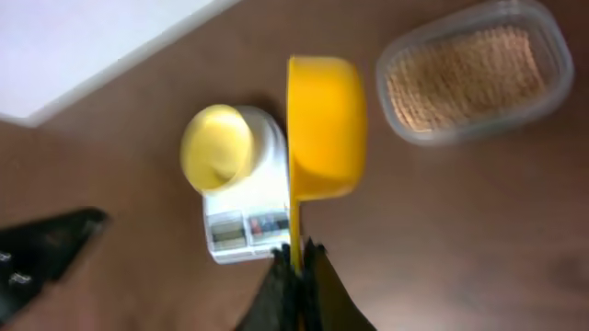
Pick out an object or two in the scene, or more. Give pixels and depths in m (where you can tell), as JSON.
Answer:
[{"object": "white scale", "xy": [245, 216], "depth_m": 0.436}, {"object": "bright yellow scoop", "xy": [324, 129], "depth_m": 0.093}, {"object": "clear tub", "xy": [469, 78]}, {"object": "pale yellow bowl", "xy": [218, 146], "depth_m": 0.455}]

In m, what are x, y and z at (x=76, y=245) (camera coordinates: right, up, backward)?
(-0.177, -0.068, -0.244)

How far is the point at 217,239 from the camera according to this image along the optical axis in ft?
1.495

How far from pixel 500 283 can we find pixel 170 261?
475 mm

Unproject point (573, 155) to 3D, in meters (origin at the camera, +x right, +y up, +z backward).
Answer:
(0.281, 0.008, -0.295)

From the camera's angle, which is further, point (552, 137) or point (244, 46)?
point (244, 46)

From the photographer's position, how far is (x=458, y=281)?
0.320m

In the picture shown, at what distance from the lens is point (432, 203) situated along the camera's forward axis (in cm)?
34.5

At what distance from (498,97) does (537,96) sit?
0.030 metres

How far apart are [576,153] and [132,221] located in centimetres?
67.2

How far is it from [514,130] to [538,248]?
0.124 metres

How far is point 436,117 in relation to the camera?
0.300 m

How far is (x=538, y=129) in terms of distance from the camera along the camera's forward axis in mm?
312

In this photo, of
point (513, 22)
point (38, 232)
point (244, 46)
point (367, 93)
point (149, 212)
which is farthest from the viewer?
point (149, 212)

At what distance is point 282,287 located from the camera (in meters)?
0.073

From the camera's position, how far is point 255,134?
41.2 centimetres

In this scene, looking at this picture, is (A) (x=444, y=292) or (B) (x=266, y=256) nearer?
(A) (x=444, y=292)

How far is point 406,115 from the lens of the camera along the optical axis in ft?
1.018
